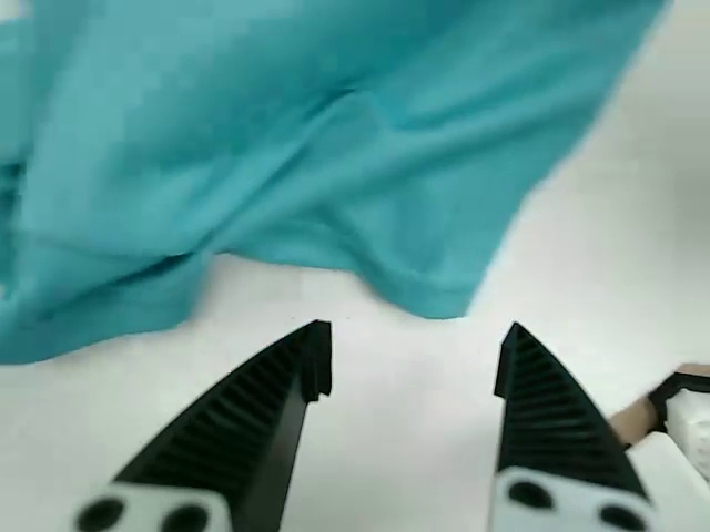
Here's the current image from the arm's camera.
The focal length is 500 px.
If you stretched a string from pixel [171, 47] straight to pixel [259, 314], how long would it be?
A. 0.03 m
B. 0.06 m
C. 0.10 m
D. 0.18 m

C

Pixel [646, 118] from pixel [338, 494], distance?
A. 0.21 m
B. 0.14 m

A

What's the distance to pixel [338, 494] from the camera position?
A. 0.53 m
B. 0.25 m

B

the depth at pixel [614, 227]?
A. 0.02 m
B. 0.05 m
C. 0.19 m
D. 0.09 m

C

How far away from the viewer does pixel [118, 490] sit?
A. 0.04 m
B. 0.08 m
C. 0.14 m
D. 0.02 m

B

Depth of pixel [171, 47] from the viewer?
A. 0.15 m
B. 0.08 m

A

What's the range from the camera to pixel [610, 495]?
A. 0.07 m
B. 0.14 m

A

